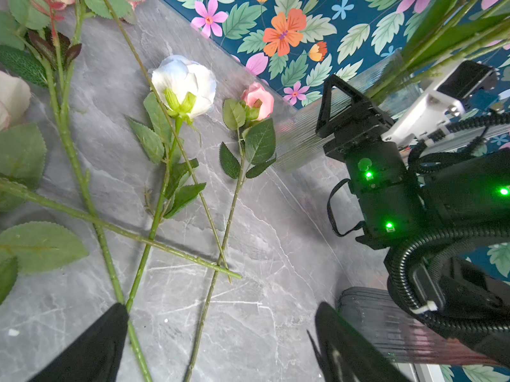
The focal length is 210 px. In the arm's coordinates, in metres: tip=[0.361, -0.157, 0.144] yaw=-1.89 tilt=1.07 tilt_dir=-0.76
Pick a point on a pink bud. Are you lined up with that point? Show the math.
Pink bud: pixel (257, 95)
Where the gripper would land, going straight down: (134, 307)
Error right in the picture ≈ 0.119 m
Error up in the picture ≈ 0.276 m
Picture right, in the arm's axes = (cos(yaw), sin(yaw)) = (cos(-1.89), sin(-1.89)) = (-0.314, -0.949)
Picture up, in the arm's axes = (-sin(yaw), cos(yaw)) = (0.949, -0.314)
Move = error right × picture right + error up × picture up = 0.119 × (-0.314, -0.949) + 0.276 × (0.949, -0.314) = (0.225, -0.200) m
New position = tip + move = (0.361, -0.157) + (0.225, -0.200) = (0.586, -0.357) m
Distance to move = √(0.225² + (-0.200)²) = 0.301 m
Lined up (within 0.02 m)? 0.301 ≥ 0.02, so no
